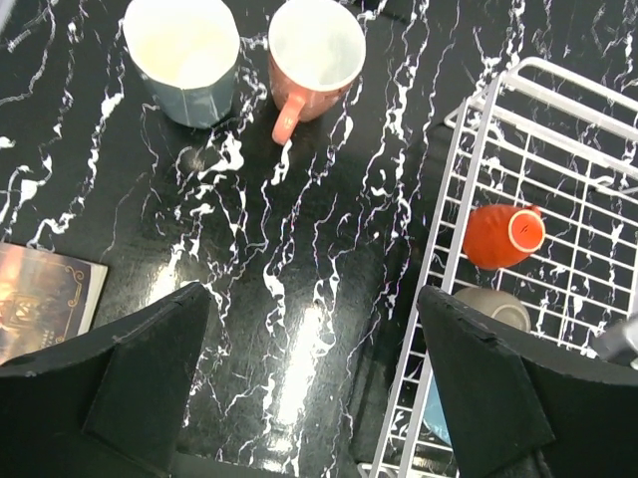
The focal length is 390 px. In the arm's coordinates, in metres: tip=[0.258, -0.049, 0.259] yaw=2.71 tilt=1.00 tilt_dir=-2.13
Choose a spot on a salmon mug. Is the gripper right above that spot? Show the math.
Salmon mug: pixel (315, 37)
Where the gripper would land: (265, 290)
Offset right in the image ≈ 0.029 m
Offset up in the image ≈ 0.221 m
Image right, in the arm's axes = (cos(yaw), sin(yaw)) = (cos(2.71), sin(2.71)) = (-0.908, 0.418)
Image up, in the arm's axes = (-sin(yaw), cos(yaw)) = (-0.418, -0.908)
Move = offset right × image right + offset up × image up = 0.029 × (-0.908, 0.418) + 0.221 × (-0.418, -0.908) = (-0.119, -0.189) m
New position = tip + move = (0.258, -0.049) + (-0.119, -0.189) = (0.139, -0.238) m
Length of the move = √((-0.119)² + (-0.189)²) = 0.223 m
Lined up (within 0.02 m)? 0.223 ≥ 0.02, so no
